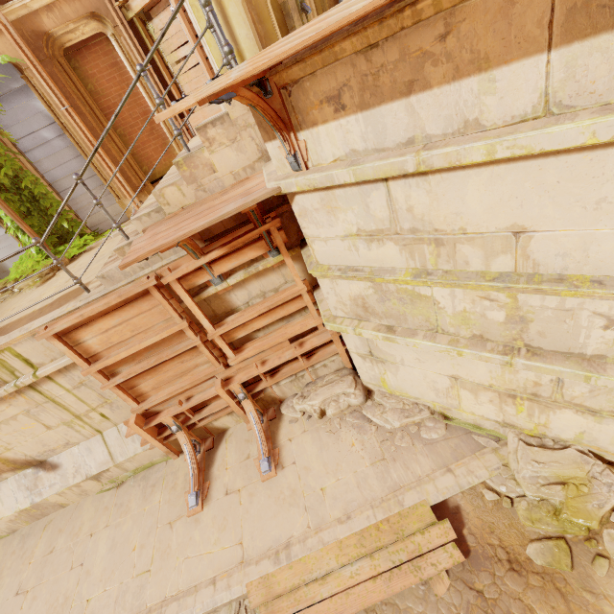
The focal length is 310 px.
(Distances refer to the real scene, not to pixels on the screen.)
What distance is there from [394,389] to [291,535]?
2720mm

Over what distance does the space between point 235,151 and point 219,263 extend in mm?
1616

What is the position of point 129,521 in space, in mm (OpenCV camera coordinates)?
(-3292, 3967, 5680)

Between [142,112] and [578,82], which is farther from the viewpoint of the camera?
[142,112]

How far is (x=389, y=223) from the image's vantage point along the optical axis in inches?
123

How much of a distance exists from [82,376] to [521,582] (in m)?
6.91

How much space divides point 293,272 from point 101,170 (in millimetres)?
7199

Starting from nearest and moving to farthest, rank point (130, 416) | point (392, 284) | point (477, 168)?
point (477, 168), point (392, 284), point (130, 416)

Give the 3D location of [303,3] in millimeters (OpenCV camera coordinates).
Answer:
(-79, -7105, 7184)

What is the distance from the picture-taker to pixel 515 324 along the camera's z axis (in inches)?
120

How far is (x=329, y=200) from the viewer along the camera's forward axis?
11.0 feet

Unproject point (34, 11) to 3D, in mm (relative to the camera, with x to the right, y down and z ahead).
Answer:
(-5953, -6434, 6695)

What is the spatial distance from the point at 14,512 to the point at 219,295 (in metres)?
6.29

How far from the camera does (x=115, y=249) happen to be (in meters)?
4.48

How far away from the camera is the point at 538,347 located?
3.10m

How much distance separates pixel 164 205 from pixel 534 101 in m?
4.20

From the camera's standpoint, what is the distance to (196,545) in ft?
16.1

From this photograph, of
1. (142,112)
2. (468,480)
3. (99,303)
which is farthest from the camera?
(142,112)

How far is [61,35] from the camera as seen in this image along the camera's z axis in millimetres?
7105

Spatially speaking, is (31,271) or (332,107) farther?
(31,271)

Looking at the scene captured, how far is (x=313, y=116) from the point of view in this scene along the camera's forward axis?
9.21ft

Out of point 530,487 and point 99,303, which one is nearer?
point 530,487

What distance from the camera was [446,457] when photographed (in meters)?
4.52
